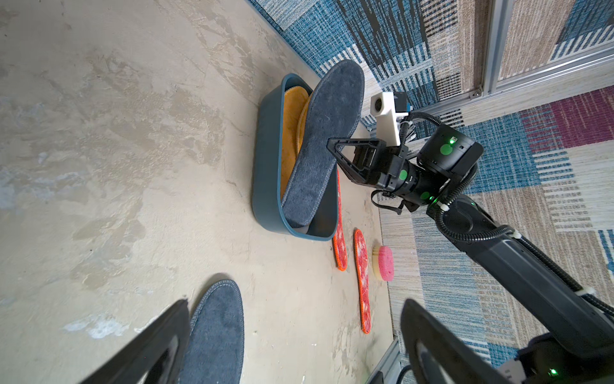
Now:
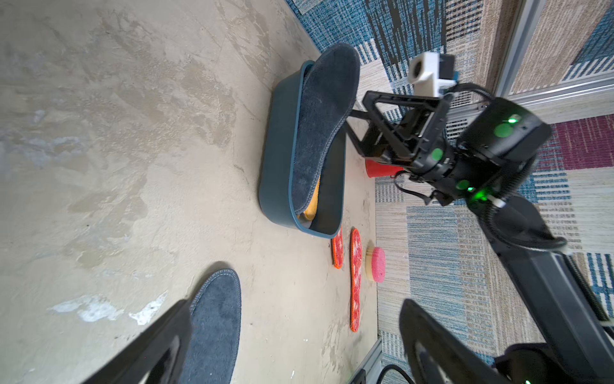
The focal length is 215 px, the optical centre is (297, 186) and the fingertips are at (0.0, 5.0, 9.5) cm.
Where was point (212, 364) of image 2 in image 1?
[218, 372]
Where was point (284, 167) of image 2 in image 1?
[273, 177]
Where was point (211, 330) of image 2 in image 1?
[215, 339]
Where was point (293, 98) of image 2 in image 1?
[277, 111]
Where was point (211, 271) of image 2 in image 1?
[211, 283]
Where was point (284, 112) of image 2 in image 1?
[270, 125]
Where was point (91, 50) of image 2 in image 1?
[85, 93]
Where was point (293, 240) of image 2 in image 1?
[292, 246]
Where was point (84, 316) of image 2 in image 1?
[93, 333]
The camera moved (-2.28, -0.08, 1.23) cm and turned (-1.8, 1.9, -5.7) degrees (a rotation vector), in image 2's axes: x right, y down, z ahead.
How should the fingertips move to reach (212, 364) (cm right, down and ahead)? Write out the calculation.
In image 1: (218, 372)
Lens distortion: small, but non-square pixels can throw off triangulation
Depth by eye ≈ 22.5 cm
Right of the camera ≈ -8.9 cm
Down from the camera ≈ 17.5 cm
Offset = (right, down, depth) - fingertips = (-8.9, 17.5, 22.5) - (0.0, 5.0, 9.5) = (-8.9, 12.5, 13.0) cm
Between the fingers? no
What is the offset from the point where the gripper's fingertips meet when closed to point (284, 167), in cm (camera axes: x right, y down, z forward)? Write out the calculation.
In image 1: (273, 177)
Lens distortion: small
With the camera's turn undone = (273, 177) rotated by (1.8, -1.9, 5.7) degrees = (267, 167)
Shift in x = 267 - 284 = -17 px
Pixels from centre = 267 - 297 = -30 px
Depth = (focal length * move right - pixels from centre * move ahead) / shift = (215 * (-2.28) - (-30) * 1.23) / (-17) = (-490.2 - (-36.9)) / (-17) = -453.3 / (-17) = 26.7 cm
Right of the camera ≈ -1.6 cm
Down from the camera ≈ -2.2 cm
Offset = (right, down, depth) - fingertips = (-1.6, -2.2, 26.7) - (0.0, 5.0, 9.5) = (-1.6, -7.2, 17.2) cm
Between the fingers? no
